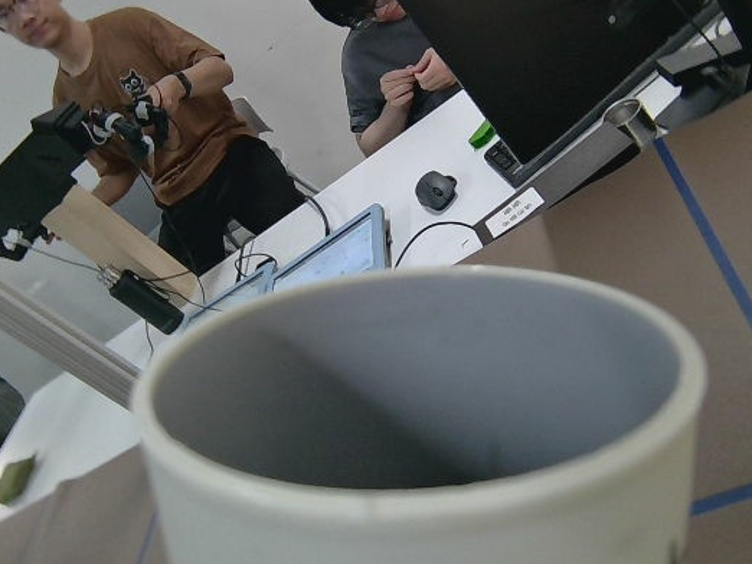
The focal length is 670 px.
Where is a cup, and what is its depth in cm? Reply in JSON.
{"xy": [463, 440], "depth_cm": 14.6}
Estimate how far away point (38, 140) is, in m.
1.449
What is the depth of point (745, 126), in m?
0.658
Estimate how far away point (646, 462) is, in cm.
8.1
